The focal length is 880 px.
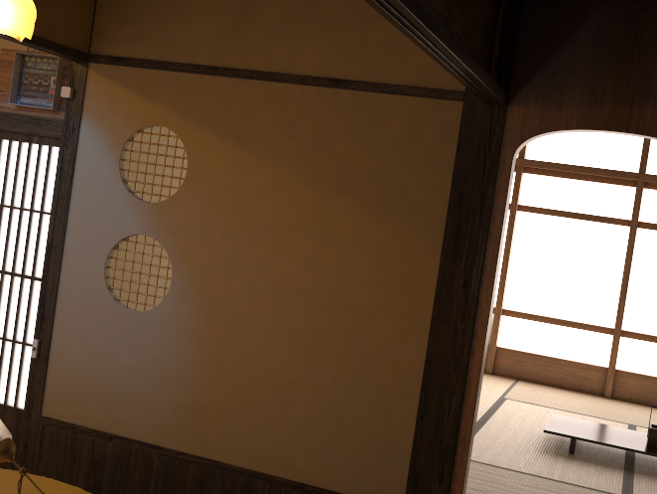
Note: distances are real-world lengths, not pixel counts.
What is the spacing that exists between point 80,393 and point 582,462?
3.14 meters

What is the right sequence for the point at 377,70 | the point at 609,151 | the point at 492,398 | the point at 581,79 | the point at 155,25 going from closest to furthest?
the point at 581,79 → the point at 377,70 → the point at 155,25 → the point at 492,398 → the point at 609,151

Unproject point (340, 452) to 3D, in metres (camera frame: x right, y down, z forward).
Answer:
(0.06, 1.03, 4.43)

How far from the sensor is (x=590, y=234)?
39.5ft

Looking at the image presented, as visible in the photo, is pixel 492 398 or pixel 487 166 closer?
pixel 487 166

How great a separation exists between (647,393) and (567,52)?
4.80 meters

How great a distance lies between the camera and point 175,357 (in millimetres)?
4753

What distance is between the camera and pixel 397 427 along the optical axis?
14.2 ft

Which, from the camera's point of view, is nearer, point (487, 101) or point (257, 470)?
point (487, 101)

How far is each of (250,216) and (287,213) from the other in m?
0.21

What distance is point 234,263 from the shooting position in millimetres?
4629

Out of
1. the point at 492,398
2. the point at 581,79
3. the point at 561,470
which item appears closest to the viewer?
the point at 581,79

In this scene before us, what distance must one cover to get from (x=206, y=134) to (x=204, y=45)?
18.8 inches

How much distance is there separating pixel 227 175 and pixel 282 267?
0.58 meters

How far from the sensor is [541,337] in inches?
478

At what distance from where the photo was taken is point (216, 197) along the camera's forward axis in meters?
4.66

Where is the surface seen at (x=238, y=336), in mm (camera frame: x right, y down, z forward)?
(-468, 466, 4625)

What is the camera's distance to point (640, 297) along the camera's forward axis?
1183 centimetres

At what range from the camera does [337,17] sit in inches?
174

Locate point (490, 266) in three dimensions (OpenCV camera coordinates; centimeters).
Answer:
(77, 9, 417)

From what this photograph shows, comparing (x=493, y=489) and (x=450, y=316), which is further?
(x=493, y=489)

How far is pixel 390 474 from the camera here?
14.3 feet

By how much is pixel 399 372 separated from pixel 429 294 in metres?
0.41
